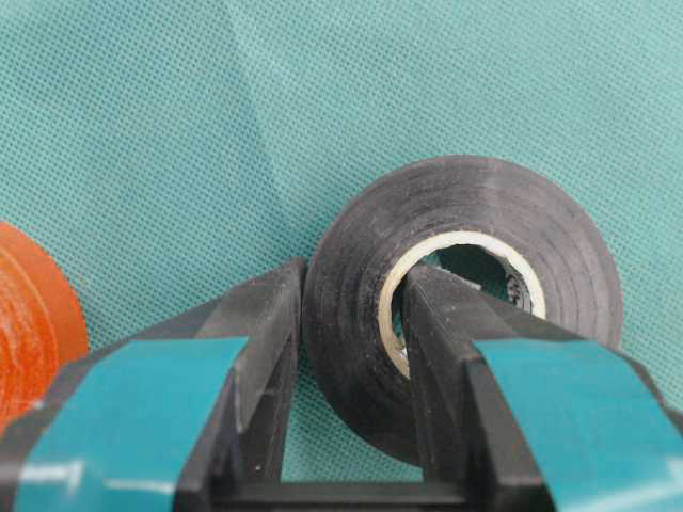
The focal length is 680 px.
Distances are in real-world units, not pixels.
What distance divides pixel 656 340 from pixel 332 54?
4.31 inches

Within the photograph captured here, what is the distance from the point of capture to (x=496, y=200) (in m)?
0.156

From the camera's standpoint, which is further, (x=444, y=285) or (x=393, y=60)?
(x=393, y=60)

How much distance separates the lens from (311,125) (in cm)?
17.4

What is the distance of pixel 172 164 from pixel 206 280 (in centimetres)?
3.0

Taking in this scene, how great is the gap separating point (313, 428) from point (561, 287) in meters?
0.071

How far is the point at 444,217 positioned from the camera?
0.509 ft

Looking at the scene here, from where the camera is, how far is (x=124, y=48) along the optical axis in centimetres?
17.3

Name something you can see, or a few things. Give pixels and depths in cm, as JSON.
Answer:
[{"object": "black tape roll", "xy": [555, 244], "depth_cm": 15.6}]

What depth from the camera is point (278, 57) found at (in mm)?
173

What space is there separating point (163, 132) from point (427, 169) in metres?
0.067

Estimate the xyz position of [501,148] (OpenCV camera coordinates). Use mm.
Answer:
(41, -24, 174)

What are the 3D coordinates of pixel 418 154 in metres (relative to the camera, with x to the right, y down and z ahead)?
(0.021, -0.022, 0.174)

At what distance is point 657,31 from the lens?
0.567 ft

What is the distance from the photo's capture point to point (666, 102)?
0.173 metres

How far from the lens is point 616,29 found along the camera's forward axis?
17.3cm
